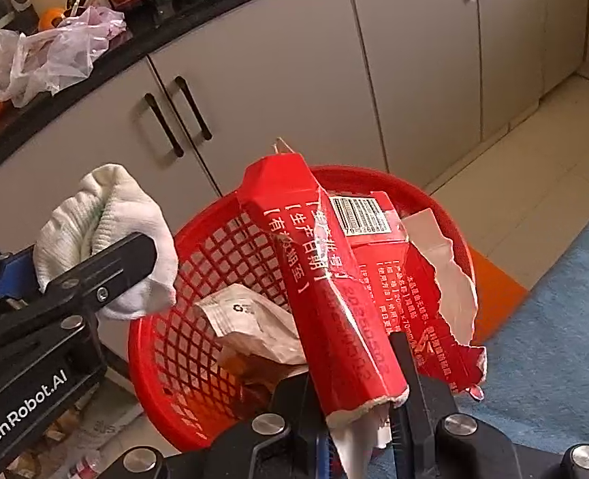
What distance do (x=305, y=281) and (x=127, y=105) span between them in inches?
24.33

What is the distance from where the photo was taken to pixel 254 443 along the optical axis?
75 mm

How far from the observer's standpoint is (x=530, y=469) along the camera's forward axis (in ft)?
0.204

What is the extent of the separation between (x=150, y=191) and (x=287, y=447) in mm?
692

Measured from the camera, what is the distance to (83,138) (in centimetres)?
58.8

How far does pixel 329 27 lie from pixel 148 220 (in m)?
0.677

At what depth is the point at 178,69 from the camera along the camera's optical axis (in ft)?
2.016

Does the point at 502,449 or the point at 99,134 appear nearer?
the point at 502,449

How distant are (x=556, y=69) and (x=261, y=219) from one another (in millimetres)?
1619

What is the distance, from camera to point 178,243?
288mm

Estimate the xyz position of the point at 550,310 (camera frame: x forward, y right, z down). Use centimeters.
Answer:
(17.7, 12.6, 3.6)

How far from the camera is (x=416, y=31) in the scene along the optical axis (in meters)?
0.824

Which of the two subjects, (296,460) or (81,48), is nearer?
(296,460)

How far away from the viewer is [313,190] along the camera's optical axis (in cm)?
10.4

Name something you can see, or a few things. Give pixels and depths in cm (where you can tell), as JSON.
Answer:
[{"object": "red basket", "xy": [200, 323]}, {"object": "torn red carton", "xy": [343, 289], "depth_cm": 9.0}, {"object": "white cloth", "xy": [112, 227], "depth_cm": 16.1}]

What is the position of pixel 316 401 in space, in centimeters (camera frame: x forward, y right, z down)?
(8.8, 0.4, 3.6)

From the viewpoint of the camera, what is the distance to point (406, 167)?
1070 mm

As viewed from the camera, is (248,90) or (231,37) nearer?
(231,37)
